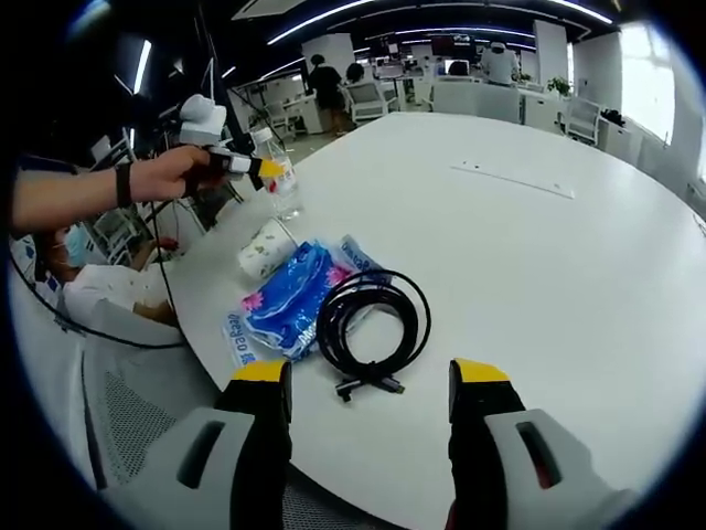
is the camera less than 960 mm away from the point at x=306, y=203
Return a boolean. True
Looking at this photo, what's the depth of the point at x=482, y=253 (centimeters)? Around 28.2 cm
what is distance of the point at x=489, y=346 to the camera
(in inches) Around 7.8 in
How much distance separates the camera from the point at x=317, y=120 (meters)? Around 3.576 m
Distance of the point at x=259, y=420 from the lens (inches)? Around 2.2 in
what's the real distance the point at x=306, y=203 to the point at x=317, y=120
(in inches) Around 155.9 in
